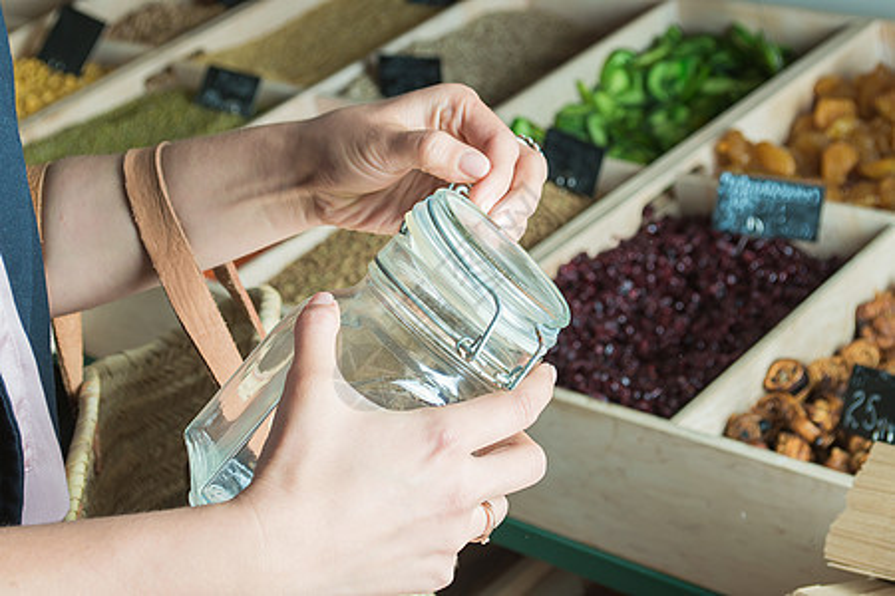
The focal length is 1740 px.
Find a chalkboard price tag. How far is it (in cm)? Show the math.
Position in the image: (768, 207)
Edge pixels: (716, 203), (820, 213)
Size in the image = sqrt((820 - 716)^2 + (213 - 203)^2) = 104 px
Actual size ≈ 8.4 cm
Distance from the camera = focal length * actual size / size in the image = 1740 * 8.4 / 104 = 140.5 cm
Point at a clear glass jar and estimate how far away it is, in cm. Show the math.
Position in the image: (396, 336)
Edge pixels: (189, 455), (532, 261)
Size in the image = sqrt((532 - 189)^2 + (455 - 261)^2) = 394 px
Actual size ≈ 16.2 cm
Distance from the camera = focal length * actual size / size in the image = 1740 * 16.2 / 394 = 71.5 cm
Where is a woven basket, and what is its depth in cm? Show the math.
Position in the image: (146, 418)
Edge pixels: (70, 519), (261, 287)
Size in the image = sqrt((261 - 70)^2 + (519 - 287)^2) = 301 px
Actual size ≈ 17.0 cm
Distance from the camera = focal length * actual size / size in the image = 1740 * 17.0 / 301 = 98.3 cm
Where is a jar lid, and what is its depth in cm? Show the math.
Position in the image: (486, 287)
Edge pixels: (428, 197), (534, 364)
Size in the image = sqrt((534 - 428)^2 + (364 - 197)^2) = 198 px
Actual size ≈ 8.0 cm
Distance from the camera = focal length * actual size / size in the image = 1740 * 8.0 / 198 = 70.3 cm
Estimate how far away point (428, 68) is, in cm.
174.9
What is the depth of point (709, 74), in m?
1.822
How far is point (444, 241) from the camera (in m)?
0.694
